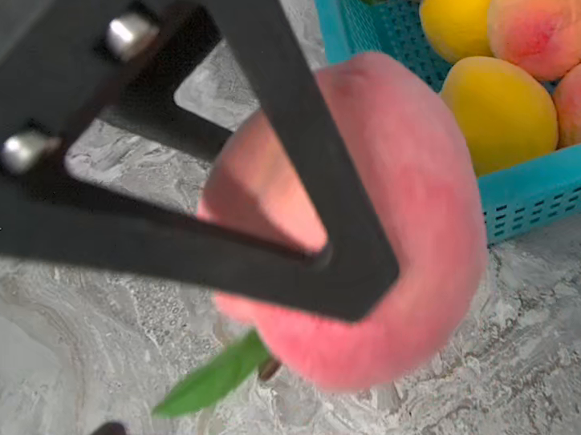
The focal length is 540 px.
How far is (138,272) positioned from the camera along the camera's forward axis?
0.099 m

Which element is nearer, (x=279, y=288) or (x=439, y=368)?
(x=279, y=288)

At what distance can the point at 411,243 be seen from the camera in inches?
4.48

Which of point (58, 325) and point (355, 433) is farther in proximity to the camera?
point (58, 325)

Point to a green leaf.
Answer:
[212,383]

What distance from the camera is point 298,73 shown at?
8.8 centimetres

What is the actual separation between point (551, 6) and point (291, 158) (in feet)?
0.791

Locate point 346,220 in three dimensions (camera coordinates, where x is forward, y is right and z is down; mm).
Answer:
(101, 11, 0)

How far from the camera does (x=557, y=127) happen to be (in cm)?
27.3

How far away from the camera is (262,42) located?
0.085 metres

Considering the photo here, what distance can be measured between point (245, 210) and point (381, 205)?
2.8 cm

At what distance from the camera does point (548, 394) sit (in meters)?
0.261

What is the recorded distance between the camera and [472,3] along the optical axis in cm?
32.5

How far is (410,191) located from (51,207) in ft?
0.212

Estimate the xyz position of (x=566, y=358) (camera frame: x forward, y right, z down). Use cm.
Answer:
(26.5, 14.3, 6.8)

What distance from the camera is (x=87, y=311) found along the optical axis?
0.402m

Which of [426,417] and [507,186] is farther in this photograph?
[426,417]

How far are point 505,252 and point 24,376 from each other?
30.8cm
